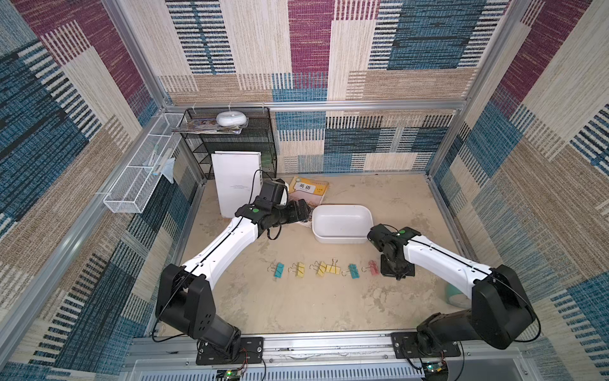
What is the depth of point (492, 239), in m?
0.874
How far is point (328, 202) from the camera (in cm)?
112.2
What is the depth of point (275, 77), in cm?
88.3
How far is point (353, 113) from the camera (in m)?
1.018
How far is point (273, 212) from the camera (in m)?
0.682
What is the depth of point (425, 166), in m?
1.243
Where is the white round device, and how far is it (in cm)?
(229, 118), 87.6 cm
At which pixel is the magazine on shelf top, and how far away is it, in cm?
(210, 125), 92.0 cm
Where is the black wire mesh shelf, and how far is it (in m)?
(257, 136), 1.100 m
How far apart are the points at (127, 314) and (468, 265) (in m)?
0.959
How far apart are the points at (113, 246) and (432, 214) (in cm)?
119.4
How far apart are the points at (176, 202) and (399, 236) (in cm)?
91.3
